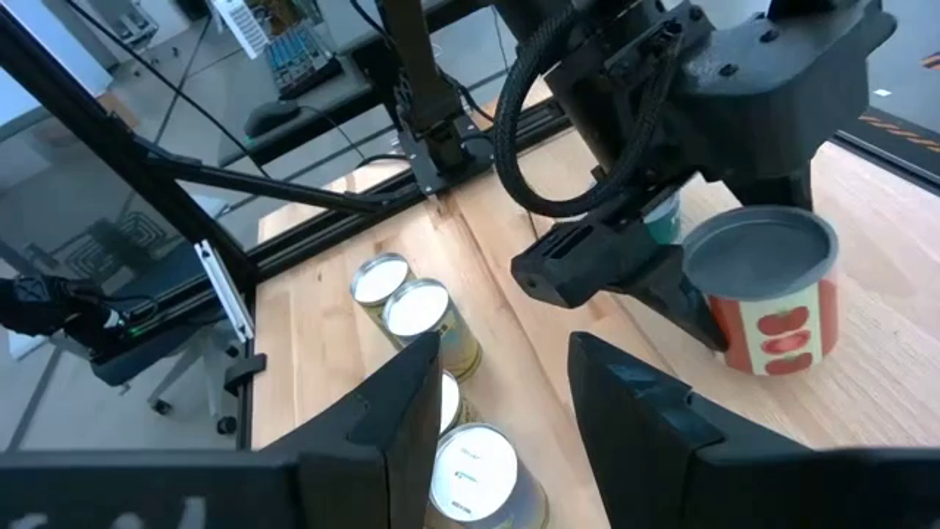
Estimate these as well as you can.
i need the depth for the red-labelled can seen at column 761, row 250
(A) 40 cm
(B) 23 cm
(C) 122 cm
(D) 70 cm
(B) 23 cm
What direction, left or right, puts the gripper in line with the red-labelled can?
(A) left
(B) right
(B) right
